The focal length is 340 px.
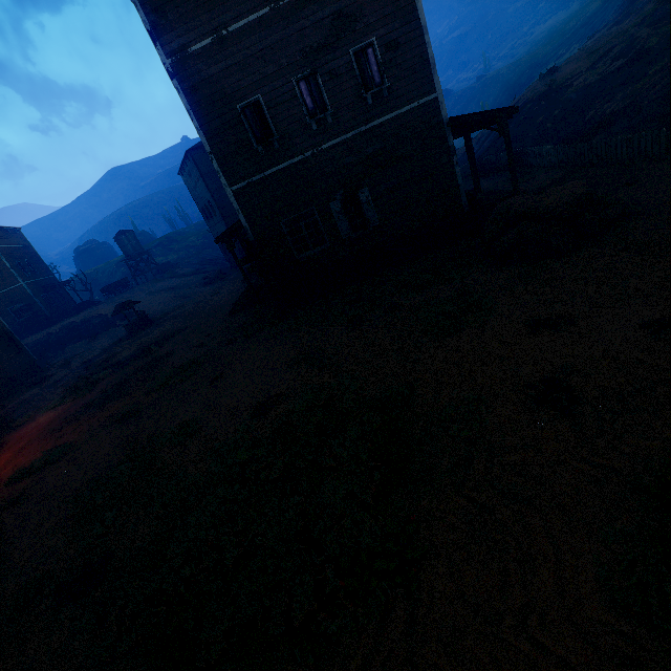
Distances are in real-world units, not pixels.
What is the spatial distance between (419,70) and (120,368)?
714 inches

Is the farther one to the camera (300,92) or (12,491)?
(300,92)

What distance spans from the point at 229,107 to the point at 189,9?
103 inches

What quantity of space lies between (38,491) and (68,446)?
6.01ft

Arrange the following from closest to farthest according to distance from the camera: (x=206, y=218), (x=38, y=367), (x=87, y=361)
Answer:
(x=87, y=361) → (x=38, y=367) → (x=206, y=218)

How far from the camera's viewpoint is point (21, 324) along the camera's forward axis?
3562 cm

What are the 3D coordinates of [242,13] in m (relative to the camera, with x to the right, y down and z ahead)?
(-2.82, -9.80, 10.20)

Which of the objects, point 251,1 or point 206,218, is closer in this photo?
point 251,1

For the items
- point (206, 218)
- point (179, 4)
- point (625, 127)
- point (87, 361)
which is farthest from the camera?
point (206, 218)

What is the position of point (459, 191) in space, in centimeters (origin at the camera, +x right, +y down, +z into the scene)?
(460, -534, 1243)

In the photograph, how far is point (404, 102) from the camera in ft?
36.9

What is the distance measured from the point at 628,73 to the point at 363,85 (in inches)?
742

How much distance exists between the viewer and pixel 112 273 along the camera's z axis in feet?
187

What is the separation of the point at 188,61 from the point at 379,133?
648 cm

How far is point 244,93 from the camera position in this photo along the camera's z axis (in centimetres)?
1102

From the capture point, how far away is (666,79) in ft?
48.2

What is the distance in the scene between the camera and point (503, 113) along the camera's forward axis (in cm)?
1134

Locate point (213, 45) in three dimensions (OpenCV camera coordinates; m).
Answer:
(-3.82, -9.07, 10.49)

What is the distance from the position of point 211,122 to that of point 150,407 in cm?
971

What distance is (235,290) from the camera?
24.0 meters

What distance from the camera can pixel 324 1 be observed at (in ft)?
33.4

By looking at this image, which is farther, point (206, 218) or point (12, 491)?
point (206, 218)

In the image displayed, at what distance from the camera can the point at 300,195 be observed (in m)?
12.3
